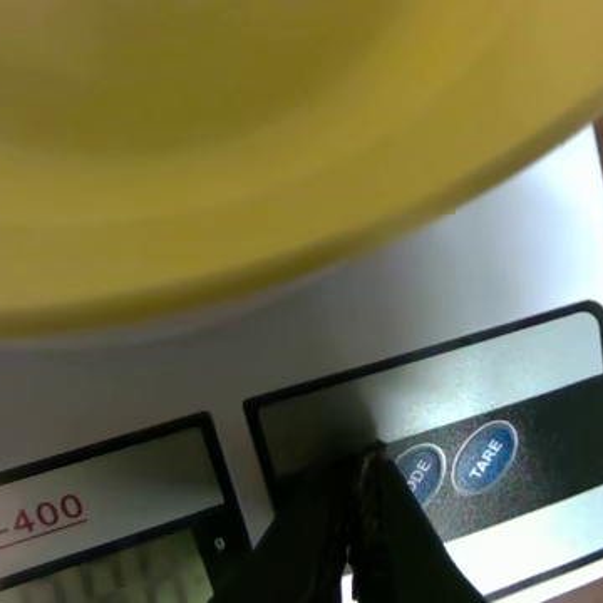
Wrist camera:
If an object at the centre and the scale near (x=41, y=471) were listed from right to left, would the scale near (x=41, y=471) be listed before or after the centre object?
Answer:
after
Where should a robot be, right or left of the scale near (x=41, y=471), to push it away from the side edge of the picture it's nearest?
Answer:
left
